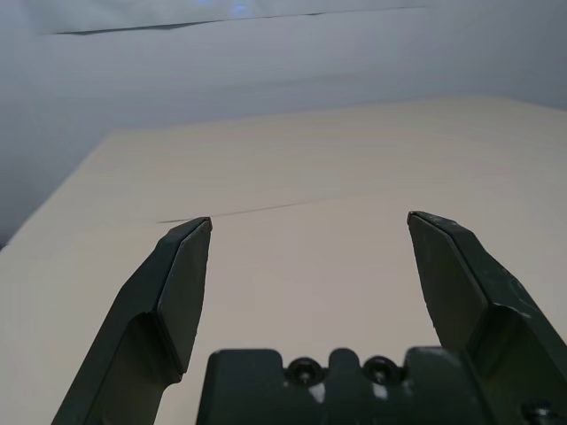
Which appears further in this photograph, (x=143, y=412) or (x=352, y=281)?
(x=352, y=281)

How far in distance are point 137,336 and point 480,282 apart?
7.8cm

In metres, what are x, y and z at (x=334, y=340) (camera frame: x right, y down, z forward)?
(0.039, 0.097, 0.269)

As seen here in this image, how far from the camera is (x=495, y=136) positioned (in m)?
0.693

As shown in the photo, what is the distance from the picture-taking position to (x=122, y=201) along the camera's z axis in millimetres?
512

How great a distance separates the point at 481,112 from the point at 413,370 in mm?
963

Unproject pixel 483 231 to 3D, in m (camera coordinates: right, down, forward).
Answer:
(0.228, 0.019, 0.396)

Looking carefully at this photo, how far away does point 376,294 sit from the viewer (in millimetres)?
313

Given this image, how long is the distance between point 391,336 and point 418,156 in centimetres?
42.7

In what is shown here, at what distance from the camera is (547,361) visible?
64 millimetres

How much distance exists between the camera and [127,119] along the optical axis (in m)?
0.936

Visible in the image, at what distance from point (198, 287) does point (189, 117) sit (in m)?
0.918

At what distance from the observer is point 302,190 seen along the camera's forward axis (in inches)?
20.27

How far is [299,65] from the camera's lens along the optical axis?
92.1 cm

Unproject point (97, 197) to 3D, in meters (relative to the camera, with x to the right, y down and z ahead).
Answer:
(-0.282, -0.025, 0.530)

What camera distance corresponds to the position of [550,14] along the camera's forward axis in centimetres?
94.8

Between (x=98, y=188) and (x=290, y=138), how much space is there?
38.3 centimetres

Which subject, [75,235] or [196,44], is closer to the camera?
[75,235]

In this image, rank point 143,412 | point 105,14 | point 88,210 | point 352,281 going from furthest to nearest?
point 105,14 → point 88,210 → point 352,281 → point 143,412

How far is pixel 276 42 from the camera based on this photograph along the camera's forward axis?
0.889 m

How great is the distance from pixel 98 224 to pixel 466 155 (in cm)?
59.4

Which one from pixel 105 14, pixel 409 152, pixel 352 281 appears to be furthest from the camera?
pixel 105 14

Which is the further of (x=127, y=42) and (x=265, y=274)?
(x=127, y=42)
